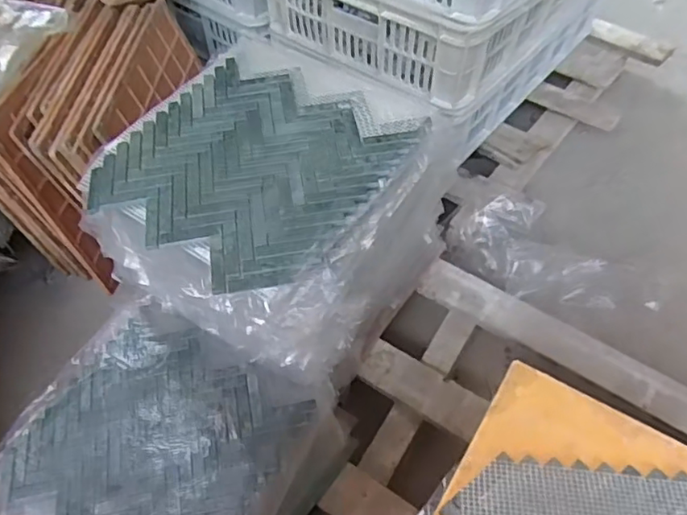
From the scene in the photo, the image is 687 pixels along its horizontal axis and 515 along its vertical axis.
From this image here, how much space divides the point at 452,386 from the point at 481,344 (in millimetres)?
152

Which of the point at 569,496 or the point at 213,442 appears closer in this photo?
the point at 569,496

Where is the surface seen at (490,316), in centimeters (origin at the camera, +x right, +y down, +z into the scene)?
(21.4, 8.6, 86.8)

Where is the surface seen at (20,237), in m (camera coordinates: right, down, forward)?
(-0.493, -0.030, 0.879)

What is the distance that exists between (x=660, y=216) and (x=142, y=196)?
34.15 inches

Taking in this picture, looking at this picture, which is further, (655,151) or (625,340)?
(655,151)

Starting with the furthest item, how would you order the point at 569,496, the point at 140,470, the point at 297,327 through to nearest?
the point at 140,470 → the point at 297,327 → the point at 569,496

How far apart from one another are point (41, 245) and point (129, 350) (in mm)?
291

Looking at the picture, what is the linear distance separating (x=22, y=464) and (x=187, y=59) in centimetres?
63.8

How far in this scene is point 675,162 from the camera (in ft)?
3.543

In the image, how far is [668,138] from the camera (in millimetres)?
1112

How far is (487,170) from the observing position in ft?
3.364

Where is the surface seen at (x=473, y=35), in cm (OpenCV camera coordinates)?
(16.9, -29.0, 77.5)

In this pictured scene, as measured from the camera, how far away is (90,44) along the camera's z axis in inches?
32.52

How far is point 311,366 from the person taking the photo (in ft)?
2.230

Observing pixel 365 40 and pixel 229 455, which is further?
pixel 365 40

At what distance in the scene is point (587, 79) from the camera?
1137 millimetres

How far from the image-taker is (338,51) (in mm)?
937

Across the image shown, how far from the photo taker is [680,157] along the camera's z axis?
3.567 ft

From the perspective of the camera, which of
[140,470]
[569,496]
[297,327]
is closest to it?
[569,496]

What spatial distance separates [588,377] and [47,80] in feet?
2.728

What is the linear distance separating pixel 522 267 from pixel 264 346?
45.5cm

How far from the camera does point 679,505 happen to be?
48.0 cm
